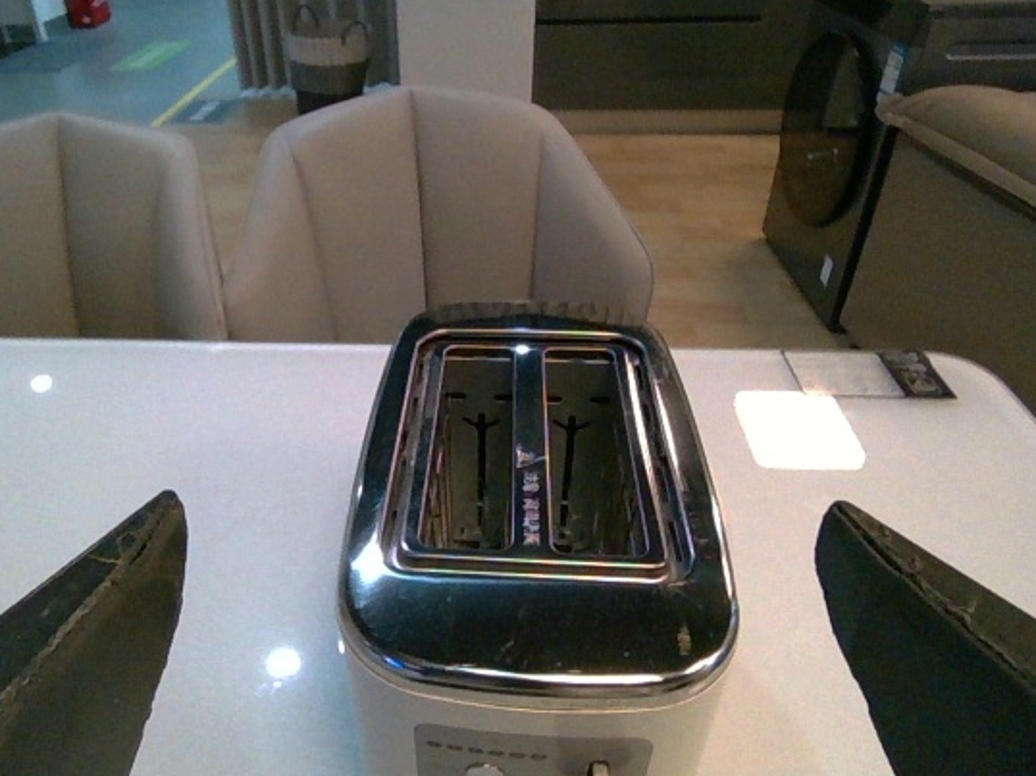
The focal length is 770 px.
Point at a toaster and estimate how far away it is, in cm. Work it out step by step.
Pixel: (538, 594)
Edges: (341, 554), (726, 554)
Apparent size = 726 - 341 = 385 px
Real size: about 14.8 cm
Depth = focal length * real size / apparent size = 770 * 14.8 / 385 = 29.6 cm
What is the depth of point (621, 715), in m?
0.26
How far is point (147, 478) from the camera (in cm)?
61.3
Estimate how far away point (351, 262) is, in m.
0.92
